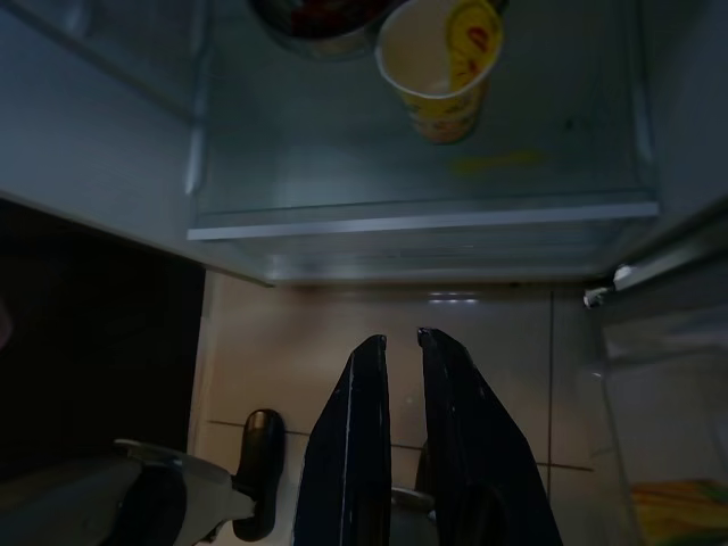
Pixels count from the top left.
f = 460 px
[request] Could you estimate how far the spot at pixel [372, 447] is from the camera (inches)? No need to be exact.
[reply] 3 inches
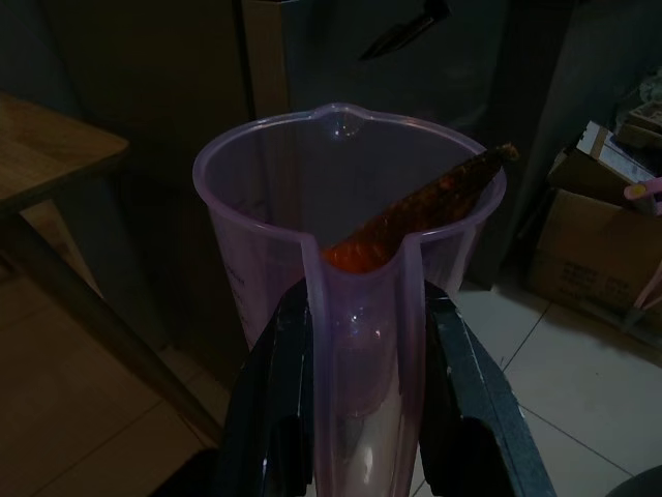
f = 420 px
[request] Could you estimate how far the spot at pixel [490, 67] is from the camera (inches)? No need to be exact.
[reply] 33 inches
